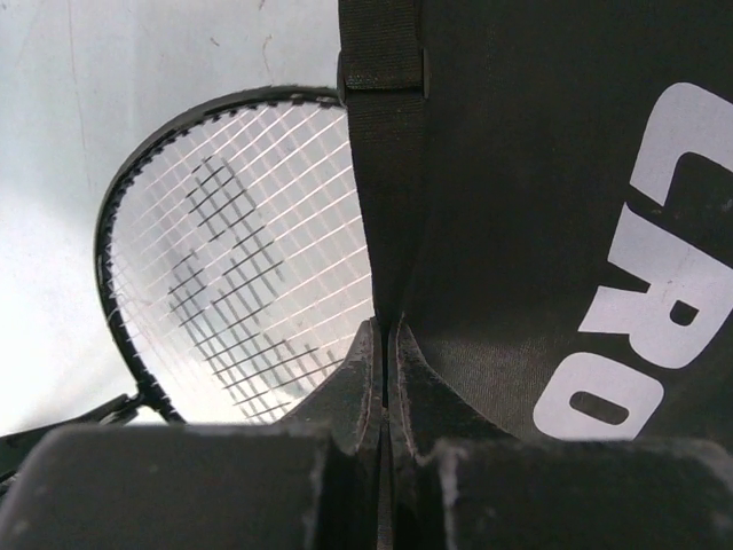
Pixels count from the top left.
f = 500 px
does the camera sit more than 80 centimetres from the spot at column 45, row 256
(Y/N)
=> N
